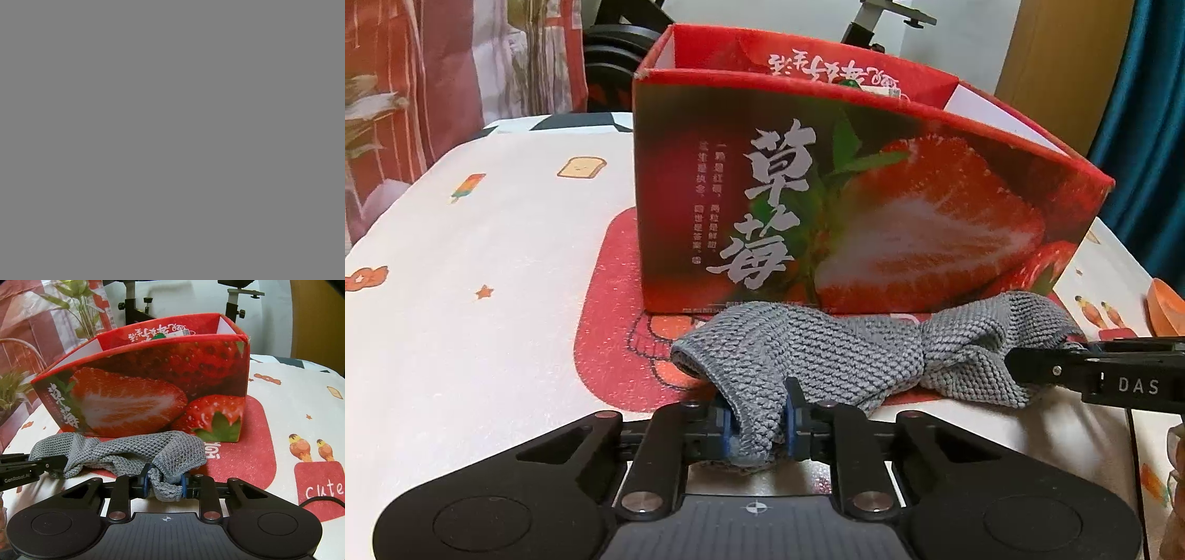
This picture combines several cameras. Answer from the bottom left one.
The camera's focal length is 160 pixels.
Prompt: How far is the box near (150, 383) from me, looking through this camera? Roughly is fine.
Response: 15 cm.

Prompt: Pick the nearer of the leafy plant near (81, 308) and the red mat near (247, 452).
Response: The red mat.

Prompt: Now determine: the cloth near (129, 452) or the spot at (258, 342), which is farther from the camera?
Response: The spot at (258, 342).

